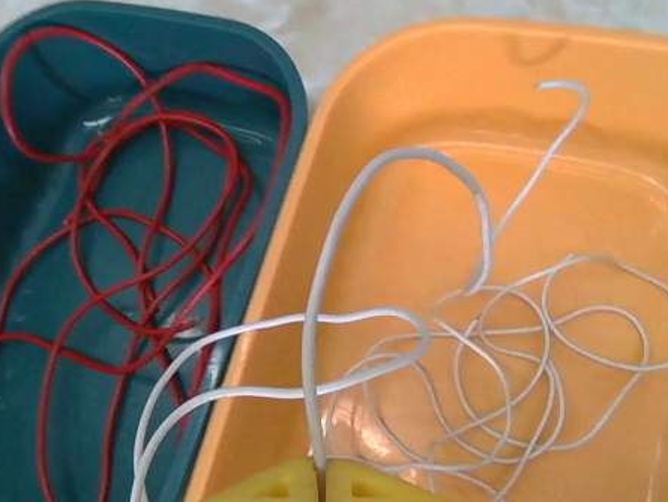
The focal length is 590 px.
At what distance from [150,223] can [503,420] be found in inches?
7.19

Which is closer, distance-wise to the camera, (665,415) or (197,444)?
(197,444)

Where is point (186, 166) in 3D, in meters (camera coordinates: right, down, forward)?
(-0.074, -0.042, 0.295)

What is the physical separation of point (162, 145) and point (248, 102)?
2.20 inches

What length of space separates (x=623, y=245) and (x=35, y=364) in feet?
0.888

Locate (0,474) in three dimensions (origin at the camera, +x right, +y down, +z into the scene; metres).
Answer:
(-0.155, 0.104, 0.265)

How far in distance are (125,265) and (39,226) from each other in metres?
0.054

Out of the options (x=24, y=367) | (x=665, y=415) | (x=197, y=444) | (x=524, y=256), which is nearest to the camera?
(x=197, y=444)

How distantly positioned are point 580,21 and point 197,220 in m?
0.205

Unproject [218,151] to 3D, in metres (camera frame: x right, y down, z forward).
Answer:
(-0.057, -0.049, 0.290)

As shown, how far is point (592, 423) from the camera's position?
0.738 feet

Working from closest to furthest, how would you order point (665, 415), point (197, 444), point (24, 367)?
1. point (197, 444)
2. point (665, 415)
3. point (24, 367)

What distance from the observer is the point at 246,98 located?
0.273 meters

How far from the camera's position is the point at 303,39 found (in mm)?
309

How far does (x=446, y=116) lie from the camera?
26.0 centimetres

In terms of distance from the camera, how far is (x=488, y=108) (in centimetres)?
25.2

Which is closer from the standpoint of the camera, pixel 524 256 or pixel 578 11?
pixel 524 256

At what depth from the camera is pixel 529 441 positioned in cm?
22.8

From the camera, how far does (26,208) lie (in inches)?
11.61

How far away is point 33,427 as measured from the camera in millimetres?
269

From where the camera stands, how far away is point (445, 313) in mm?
249

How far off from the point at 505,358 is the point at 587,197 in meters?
0.077

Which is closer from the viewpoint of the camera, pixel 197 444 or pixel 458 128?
pixel 197 444
